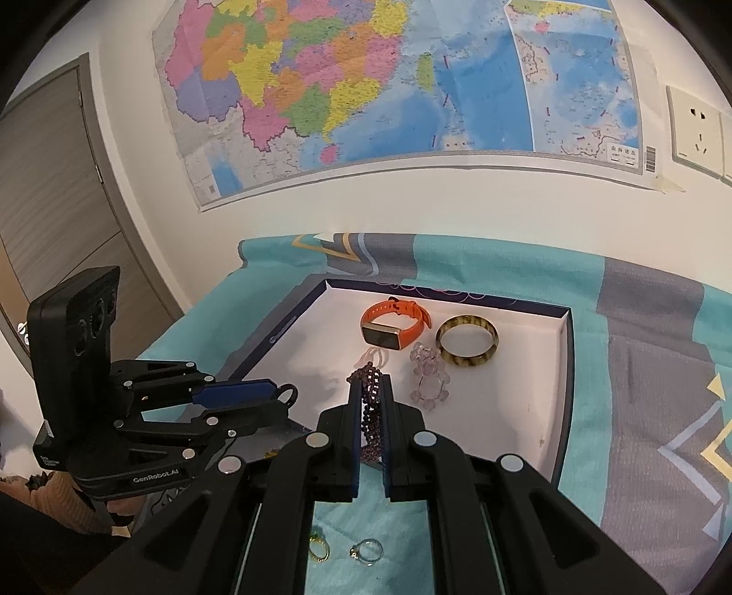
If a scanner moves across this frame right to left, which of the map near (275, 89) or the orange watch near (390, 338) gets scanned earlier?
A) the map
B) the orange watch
B
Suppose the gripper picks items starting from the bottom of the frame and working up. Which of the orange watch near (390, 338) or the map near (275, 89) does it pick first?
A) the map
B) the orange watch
B
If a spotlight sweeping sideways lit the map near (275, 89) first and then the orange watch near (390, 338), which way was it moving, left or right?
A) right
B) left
A
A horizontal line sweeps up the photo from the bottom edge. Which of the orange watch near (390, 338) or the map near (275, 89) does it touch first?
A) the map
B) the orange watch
B
